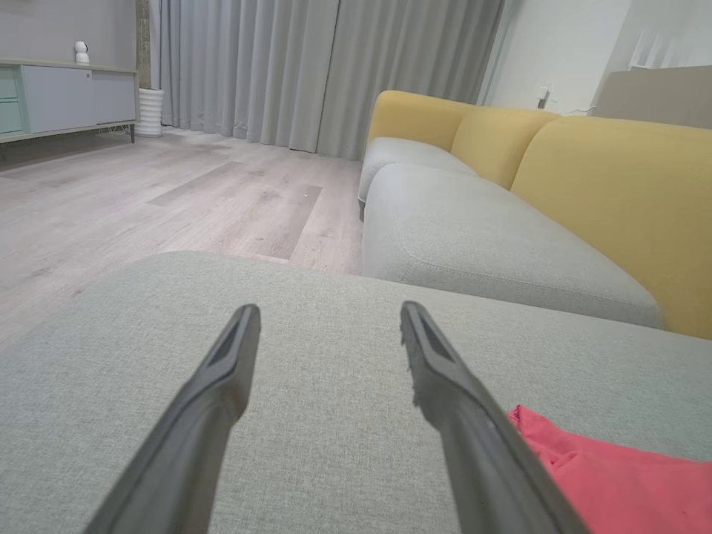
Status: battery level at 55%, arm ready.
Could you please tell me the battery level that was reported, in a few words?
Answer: Battery at 55%
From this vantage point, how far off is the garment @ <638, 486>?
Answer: approximately 0.22 m
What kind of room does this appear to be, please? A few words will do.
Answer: A living room
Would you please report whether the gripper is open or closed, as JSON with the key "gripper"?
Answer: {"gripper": "open"}
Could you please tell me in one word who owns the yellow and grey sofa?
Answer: Unknown
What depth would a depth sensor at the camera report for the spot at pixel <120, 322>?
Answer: approximately 0.32 m
